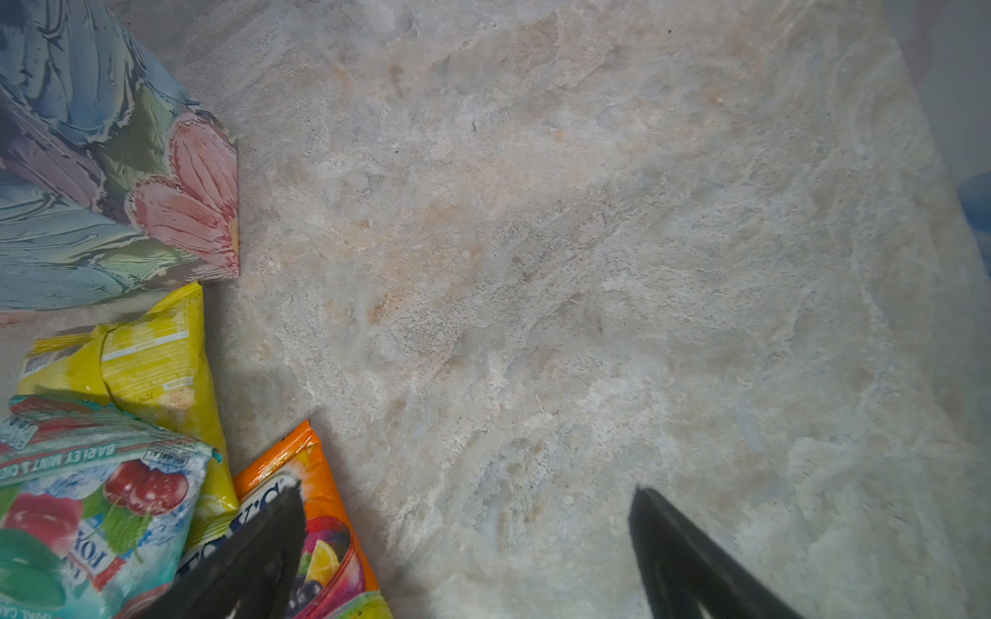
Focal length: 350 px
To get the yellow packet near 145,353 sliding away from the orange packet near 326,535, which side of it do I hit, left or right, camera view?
Right.
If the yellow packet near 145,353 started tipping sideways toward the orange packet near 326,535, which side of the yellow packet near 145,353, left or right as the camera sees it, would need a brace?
Right.
